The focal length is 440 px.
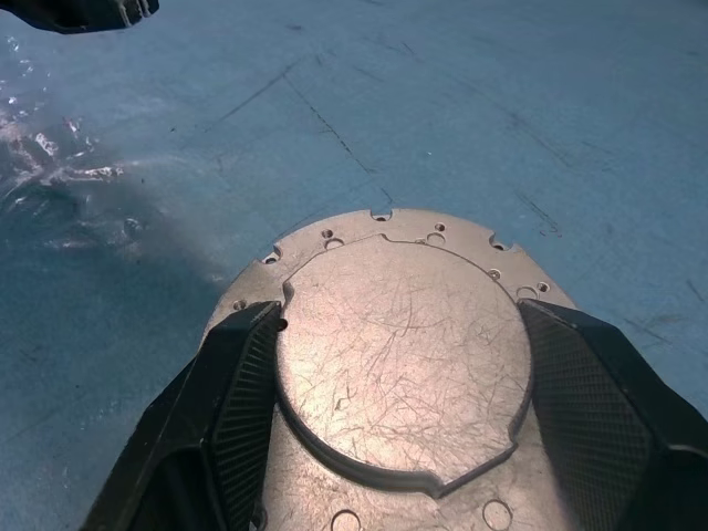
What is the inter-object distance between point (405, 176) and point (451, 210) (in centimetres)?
2.8

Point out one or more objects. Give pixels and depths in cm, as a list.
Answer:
- motor housing [404,366]: 9.1 cm

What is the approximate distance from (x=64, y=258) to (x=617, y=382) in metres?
0.17

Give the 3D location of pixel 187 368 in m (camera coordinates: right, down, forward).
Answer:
(-0.028, 0.018, 0.074)

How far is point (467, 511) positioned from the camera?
0.255 ft

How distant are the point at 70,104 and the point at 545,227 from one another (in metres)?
0.23

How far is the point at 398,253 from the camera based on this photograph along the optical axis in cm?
11.0

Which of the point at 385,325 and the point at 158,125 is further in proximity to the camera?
the point at 158,125

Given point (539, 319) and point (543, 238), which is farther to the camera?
point (543, 238)

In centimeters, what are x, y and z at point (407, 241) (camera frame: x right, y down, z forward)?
(1.5, -0.6, 11.2)

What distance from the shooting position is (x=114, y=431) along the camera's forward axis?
12.2cm

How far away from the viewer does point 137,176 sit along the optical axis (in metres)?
0.18

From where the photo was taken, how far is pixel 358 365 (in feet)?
0.30

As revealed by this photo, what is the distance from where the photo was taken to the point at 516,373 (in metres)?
0.09

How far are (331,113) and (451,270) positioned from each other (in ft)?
0.47

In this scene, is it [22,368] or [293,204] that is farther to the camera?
[293,204]

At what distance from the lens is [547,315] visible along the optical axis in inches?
3.56

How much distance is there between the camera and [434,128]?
21.7 centimetres
